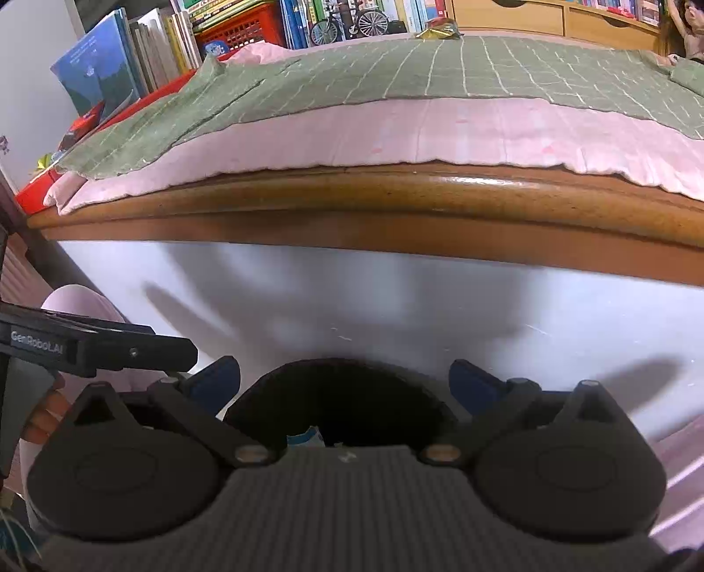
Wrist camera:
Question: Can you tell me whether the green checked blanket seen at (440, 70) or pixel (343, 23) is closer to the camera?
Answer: the green checked blanket seen at (440, 70)

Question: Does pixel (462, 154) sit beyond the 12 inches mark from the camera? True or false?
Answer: false

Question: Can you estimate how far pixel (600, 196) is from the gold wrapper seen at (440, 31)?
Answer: 430 millimetres

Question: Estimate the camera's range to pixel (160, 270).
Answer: 366 millimetres

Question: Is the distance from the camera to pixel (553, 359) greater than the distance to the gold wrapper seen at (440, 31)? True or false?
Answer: false

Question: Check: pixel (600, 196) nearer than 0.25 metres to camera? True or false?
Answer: true

